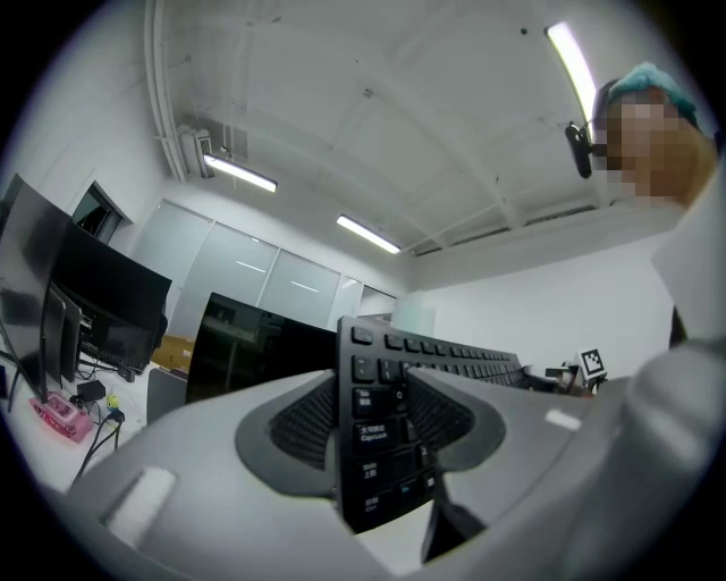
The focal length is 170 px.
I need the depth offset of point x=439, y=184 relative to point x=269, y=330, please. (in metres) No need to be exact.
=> Roughly 2.0 m.
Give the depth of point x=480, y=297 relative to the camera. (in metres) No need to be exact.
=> Its depth is about 2.5 m.
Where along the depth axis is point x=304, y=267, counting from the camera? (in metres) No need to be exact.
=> Estimated at 2.8 m.
